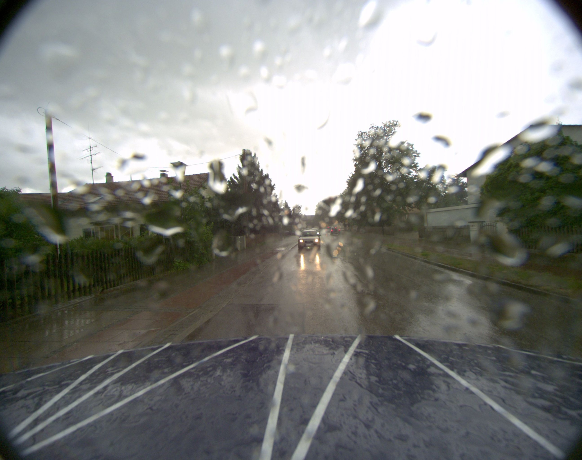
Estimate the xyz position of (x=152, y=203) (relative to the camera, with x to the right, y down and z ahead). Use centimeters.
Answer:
(-1077, -222, 1574)

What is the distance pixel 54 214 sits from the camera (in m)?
6.80

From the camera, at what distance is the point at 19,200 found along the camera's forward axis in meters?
8.74

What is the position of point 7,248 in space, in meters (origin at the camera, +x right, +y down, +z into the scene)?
(-4.76, 0.26, 3.42)

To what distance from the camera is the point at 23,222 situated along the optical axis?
3636 millimetres

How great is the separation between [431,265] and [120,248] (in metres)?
12.7

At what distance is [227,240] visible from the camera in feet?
47.9

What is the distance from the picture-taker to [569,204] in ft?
23.4

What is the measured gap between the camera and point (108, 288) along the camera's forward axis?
16.6 feet

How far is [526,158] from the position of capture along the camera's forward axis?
27.7 feet

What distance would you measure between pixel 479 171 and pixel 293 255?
2567 cm

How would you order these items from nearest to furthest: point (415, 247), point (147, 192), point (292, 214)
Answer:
point (415, 247)
point (147, 192)
point (292, 214)

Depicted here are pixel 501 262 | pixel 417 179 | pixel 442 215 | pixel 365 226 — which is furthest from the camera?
pixel 365 226

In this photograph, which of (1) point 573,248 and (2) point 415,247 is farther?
(2) point 415,247

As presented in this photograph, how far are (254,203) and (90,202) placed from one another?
45.7 feet

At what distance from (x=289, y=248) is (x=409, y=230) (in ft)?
55.9

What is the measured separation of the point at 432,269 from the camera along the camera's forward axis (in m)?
8.00

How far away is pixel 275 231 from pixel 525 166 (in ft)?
79.4

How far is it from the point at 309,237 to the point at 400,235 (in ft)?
45.2

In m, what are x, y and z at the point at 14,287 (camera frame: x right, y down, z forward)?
(-4.59, 0.91, 3.37)

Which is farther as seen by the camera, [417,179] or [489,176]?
[417,179]

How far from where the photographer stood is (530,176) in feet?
26.7
